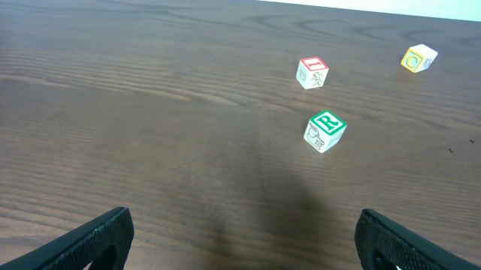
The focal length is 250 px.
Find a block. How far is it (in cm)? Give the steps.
Position in the image: (419, 56)
Opposite edges: (407, 50), (429, 65)
Size in the image = sqrt((429 - 407)^2 + (65 - 50)^2) = 27 px
Actual size ≈ 4.0 cm
Depth = focal length * actual size / size in the image = 250 * 4.0 / 27 = 37.0 cm
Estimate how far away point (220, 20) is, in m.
0.468
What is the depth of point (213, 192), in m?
0.238
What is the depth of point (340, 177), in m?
0.254
